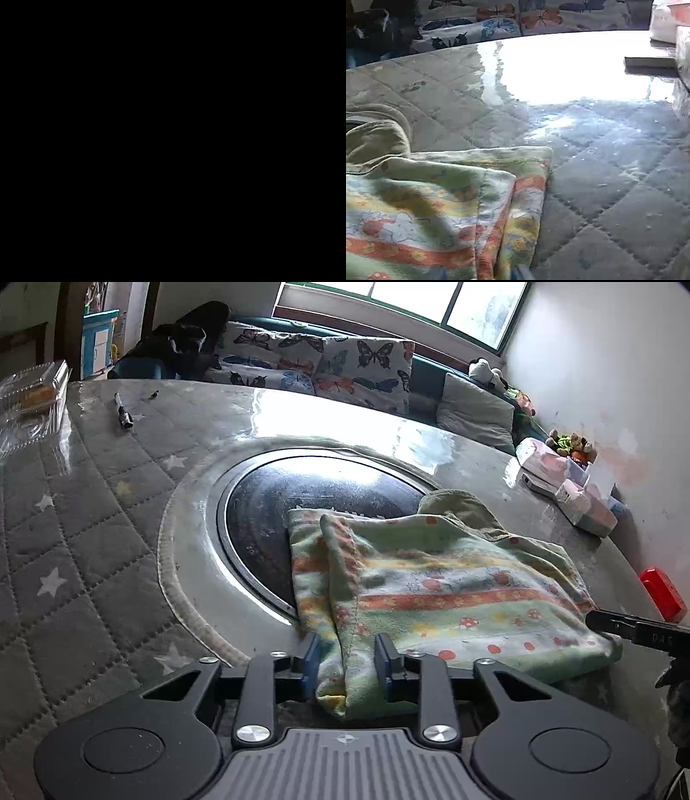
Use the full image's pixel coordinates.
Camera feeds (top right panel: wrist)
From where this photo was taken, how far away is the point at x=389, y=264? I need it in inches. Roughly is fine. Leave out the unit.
6

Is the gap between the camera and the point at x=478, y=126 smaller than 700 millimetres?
yes

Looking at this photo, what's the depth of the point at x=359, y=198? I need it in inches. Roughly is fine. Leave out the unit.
8

